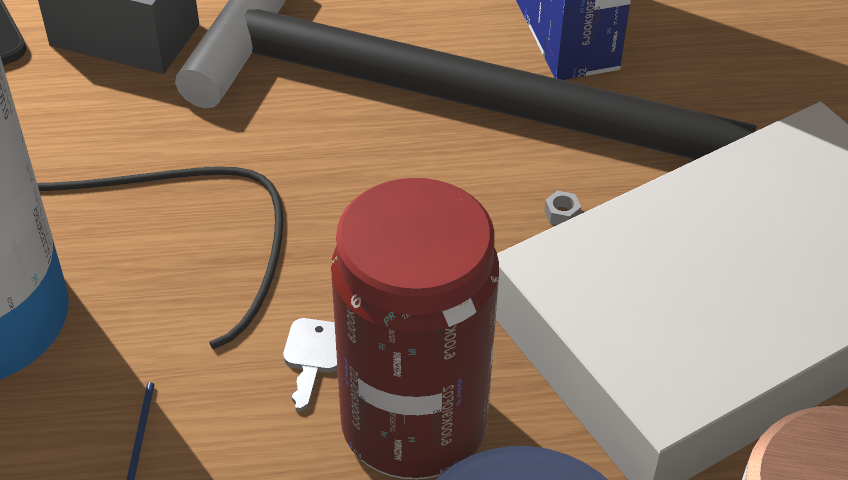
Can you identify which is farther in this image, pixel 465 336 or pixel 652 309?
pixel 652 309

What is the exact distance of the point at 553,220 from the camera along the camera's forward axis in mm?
699

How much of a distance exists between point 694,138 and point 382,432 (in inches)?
9.85

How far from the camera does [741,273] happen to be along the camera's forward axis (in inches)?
24.73

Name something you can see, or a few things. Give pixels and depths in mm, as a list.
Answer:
- hammer [442,80]: 743 mm
- nut [561,202]: 707 mm

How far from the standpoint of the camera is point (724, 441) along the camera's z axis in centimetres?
59.5

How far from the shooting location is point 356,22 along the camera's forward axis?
80.5cm

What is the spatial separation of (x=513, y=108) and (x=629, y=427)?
0.727ft

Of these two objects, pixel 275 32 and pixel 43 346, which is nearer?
pixel 43 346

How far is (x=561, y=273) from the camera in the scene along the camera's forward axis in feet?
2.06

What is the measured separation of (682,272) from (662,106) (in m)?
0.13

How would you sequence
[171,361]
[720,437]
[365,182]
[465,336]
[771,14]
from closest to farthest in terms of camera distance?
[465,336]
[720,437]
[171,361]
[365,182]
[771,14]

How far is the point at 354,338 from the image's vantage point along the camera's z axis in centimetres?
53.6

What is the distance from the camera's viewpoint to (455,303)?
1.688 ft

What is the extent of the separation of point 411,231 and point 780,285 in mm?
195

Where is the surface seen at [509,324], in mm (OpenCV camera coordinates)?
(40, 40, 647)

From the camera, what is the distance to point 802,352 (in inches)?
23.56

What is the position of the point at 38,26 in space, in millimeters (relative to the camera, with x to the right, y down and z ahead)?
(-224, -124, 800)
